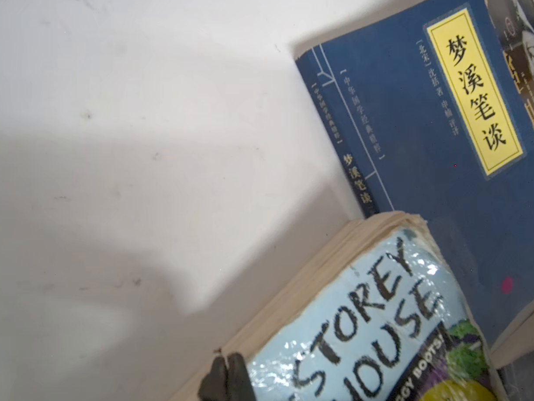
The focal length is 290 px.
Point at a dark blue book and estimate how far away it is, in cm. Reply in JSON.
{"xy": [413, 89], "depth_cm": 16.5}
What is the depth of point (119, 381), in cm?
10.1
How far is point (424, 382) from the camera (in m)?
0.121
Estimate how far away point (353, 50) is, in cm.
15.1
